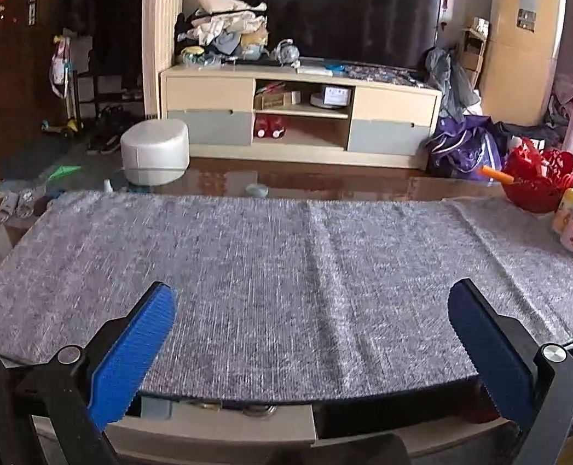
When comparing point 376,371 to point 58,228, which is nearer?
point 376,371

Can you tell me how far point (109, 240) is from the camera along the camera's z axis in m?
0.484

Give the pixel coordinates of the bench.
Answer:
(6, 242)

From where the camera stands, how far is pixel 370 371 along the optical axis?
1.084ft

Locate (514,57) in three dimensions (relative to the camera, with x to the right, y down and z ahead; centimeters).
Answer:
(136.2, -101.3, 147.5)

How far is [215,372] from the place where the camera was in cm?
32.2

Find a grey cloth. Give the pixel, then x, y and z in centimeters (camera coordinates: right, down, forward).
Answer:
(290,280), at (0.5, 6.4, 44.7)

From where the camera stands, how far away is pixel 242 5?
1536mm

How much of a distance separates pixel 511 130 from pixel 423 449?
1.756 metres

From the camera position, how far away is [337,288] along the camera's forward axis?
43.7cm

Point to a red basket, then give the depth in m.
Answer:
(540,179), 0.575 m

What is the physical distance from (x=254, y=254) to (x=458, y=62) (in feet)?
6.256

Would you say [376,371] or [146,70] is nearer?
[376,371]

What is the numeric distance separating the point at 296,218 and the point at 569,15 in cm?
220.9

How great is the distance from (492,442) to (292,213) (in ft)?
2.200

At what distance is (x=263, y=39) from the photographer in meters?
1.622

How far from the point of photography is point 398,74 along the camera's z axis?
5.602 feet

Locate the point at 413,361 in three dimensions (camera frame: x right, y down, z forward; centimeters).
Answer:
(13.7, 14.8, 33.9)

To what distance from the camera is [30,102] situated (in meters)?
1.726
